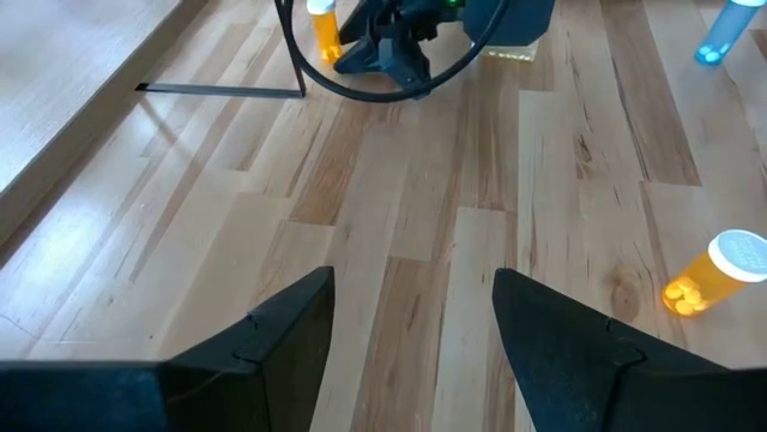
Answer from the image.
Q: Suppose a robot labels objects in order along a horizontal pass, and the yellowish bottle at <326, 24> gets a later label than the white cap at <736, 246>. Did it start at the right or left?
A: Right
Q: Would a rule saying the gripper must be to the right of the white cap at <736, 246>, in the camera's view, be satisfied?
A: No
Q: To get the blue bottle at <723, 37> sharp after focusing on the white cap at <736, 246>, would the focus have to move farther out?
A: Yes
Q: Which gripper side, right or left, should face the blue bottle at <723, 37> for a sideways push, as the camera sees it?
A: Right
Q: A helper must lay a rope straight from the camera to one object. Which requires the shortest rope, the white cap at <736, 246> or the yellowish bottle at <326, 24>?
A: The white cap
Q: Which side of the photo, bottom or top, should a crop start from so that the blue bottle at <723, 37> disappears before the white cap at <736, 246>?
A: Top
